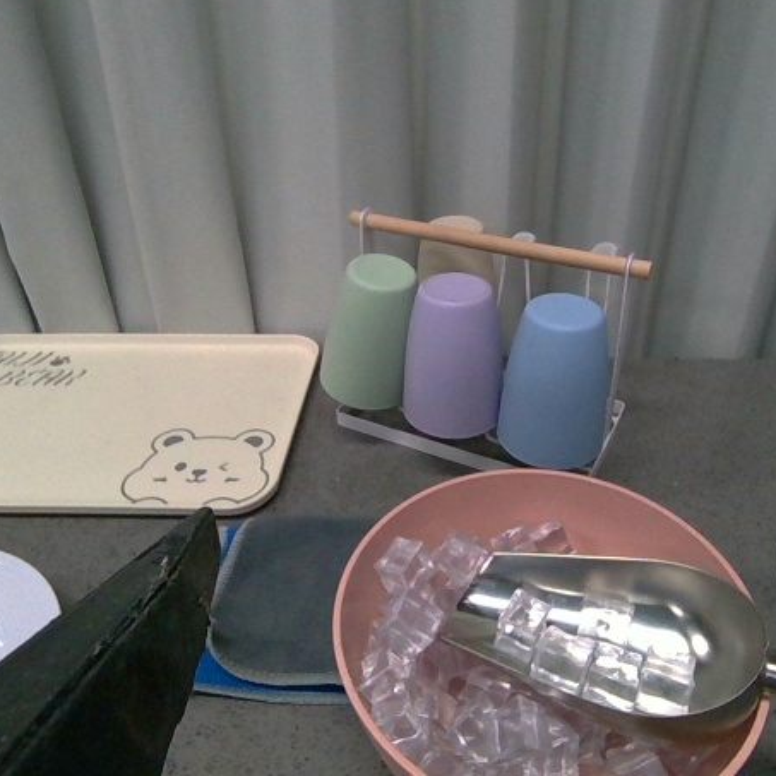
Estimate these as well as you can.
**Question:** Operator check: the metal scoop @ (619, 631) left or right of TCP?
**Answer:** right

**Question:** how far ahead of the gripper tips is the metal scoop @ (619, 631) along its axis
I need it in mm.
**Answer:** 137 mm

